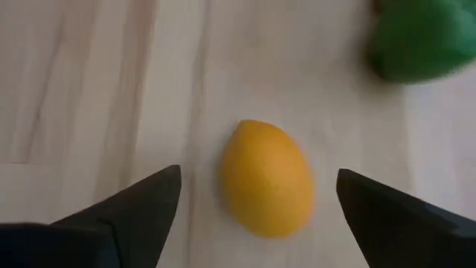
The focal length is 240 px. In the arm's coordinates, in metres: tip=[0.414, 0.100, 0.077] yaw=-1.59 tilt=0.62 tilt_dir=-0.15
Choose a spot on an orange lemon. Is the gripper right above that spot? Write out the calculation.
Orange lemon: at (266, 177)
Spot straight below the gripper: (253, 181)
Gap right in the picture ≈ 0.008 m
Gap up in the picture ≈ 0.002 m
Picture right, in the arm's axes = (cos(yaw), sin(yaw)) = (cos(-1.59), sin(-1.59)) = (-0.019, -1.000)
Picture up, in the arm's axes = (-sin(yaw), cos(yaw)) = (1.000, -0.019)
Move = gap right × picture right + gap up × picture up = 0.008 × (-0.019, -1.000) + 0.002 × (1.000, -0.019) = (0.002, -0.008) m
Target = tip + move = (0.414, 0.100) + (0.002, -0.008) = (0.416, 0.092) m
Length of the move = √(0.002² + (-0.008)²) = 0.008 m
Lined up (within 0.02 m)? 0.008 < 0.02, so yes
